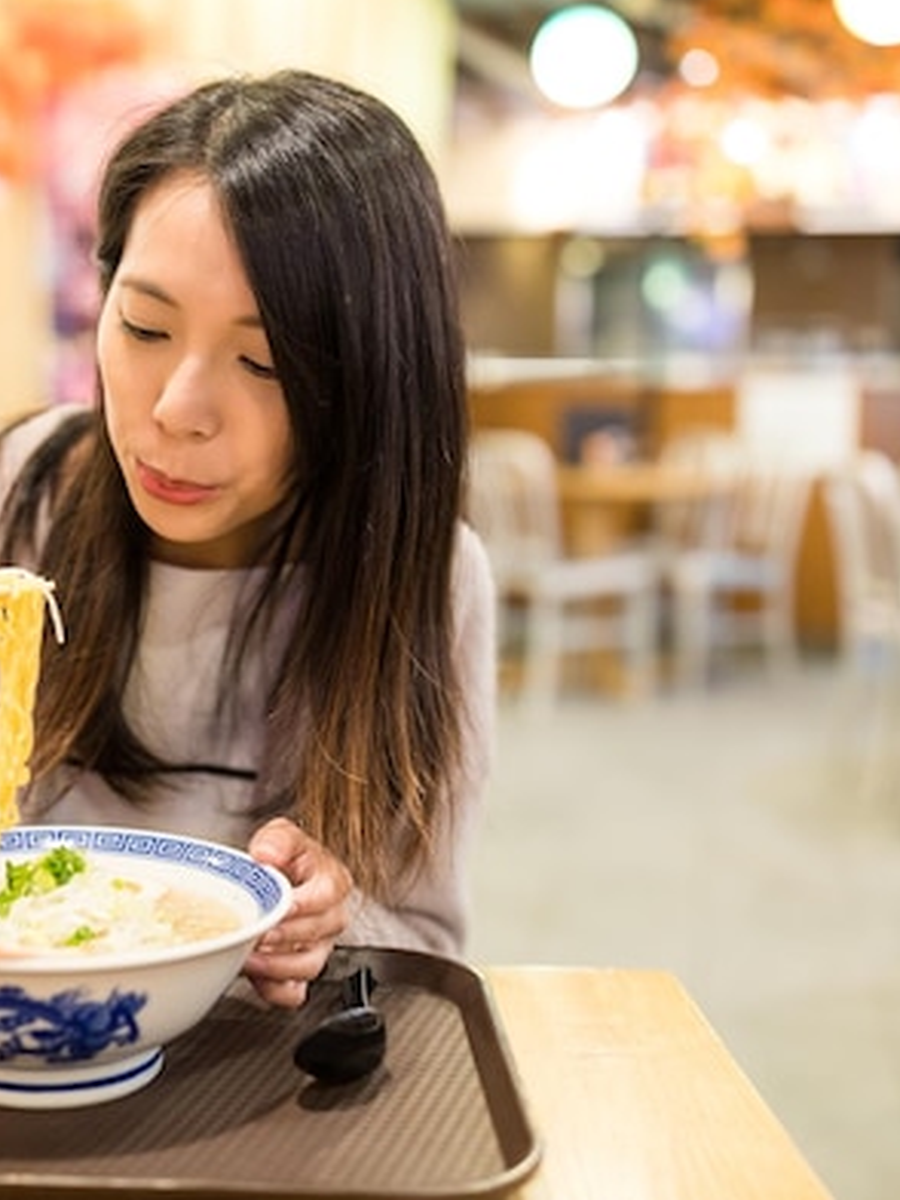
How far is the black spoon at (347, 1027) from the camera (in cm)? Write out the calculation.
Edge pixels: (371, 968), (299, 1069)
Real size across the view ≈ 7.1 cm
Size in pixels = √((371 - 299)² + (1069 - 968)²) = 124 px
Focal length ≈ 1800 px
Depth = focal length · real size / size in pixels = 1800 · 7.1 / 124 = 103.1 cm
